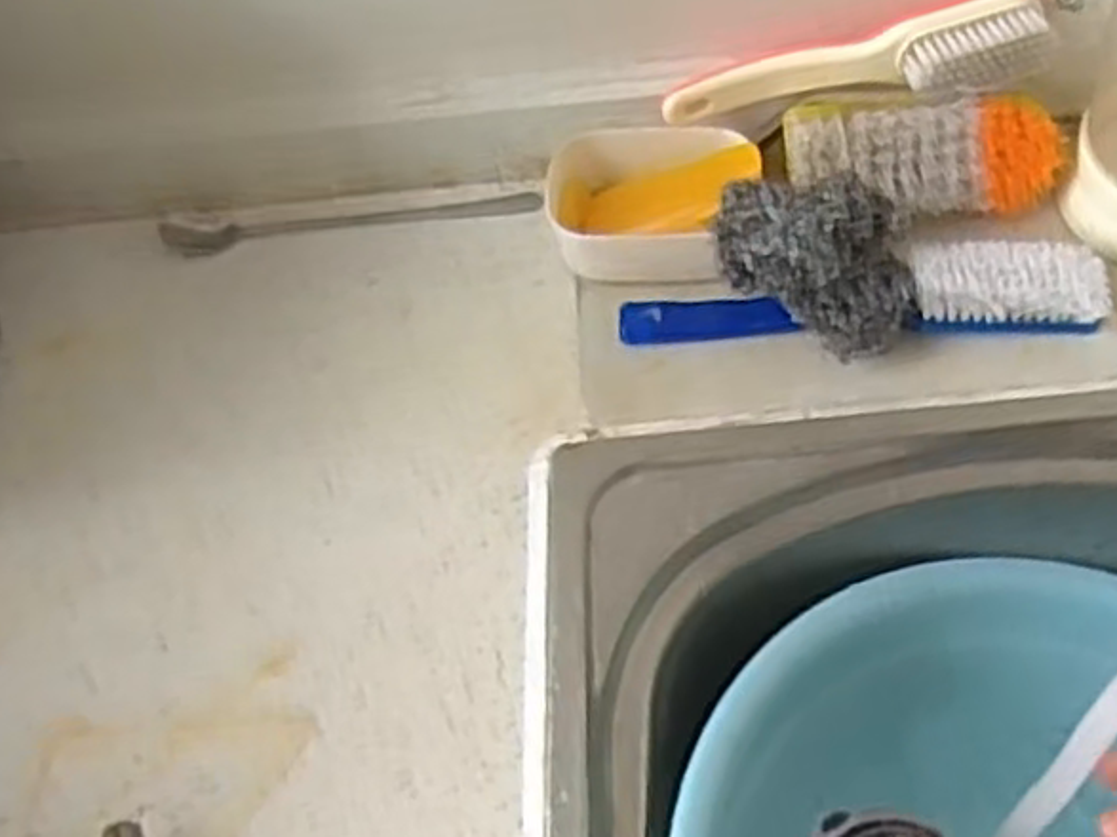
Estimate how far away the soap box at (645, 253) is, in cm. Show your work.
Edge pixels: (566, 143), (748, 143)
Actual size parallel to the image plane: about 9.2 cm
Size in pixels = 748 - 566 = 182 px
Focal length: about 1260 px
Depth = focal length * actual size / size in pixels = 1260 * 9.2 / 182 = 63.7 cm
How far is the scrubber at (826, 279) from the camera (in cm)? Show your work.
Edge pixels: (719, 270), (910, 271)
Actual size parallel to the image plane: about 9.1 cm
Size in pixels = sqrt((910 - 719)^2 + (271 - 270)^2) = 191 px
Depth = focal length * actual size / size in pixels = 1260 * 9.1 / 191 = 60.0 cm
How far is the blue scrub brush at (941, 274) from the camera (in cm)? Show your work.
Edge pixels: (623, 305), (1110, 289)
Actual size parallel to the image plane: about 23.5 cm
Size in pixels = sqrt((1110 - 623)^2 + (305 - 289)^2) = 487 px
Depth = focal length * actual size / size in pixels = 1260 * 23.5 / 487 = 60.8 cm
